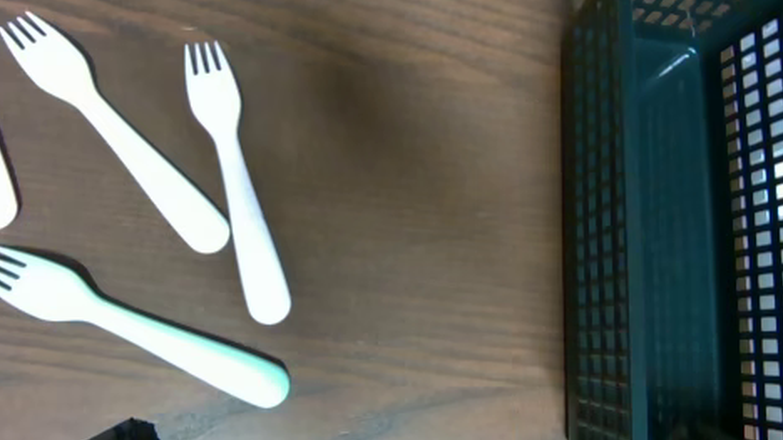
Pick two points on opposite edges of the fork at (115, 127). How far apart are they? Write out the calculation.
Real span ≈ 15.7 cm
Endpoints: (14, 21), (225, 243)
Span in the image = √((225 - 14)² + (243 - 21)²) = 306 px
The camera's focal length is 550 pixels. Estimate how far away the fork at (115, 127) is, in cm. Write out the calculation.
Distance from the camera = focal length · real span / span in the image = 550 · 15.7 / 306 = 28.2 cm
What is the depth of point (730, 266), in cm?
32.6
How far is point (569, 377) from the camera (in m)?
0.304
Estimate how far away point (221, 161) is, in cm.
28.8
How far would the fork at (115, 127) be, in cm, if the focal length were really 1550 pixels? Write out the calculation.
Distance from the camera = focal length · real span / span in the image = 1550 · 15.7 / 306 = 79.5 cm
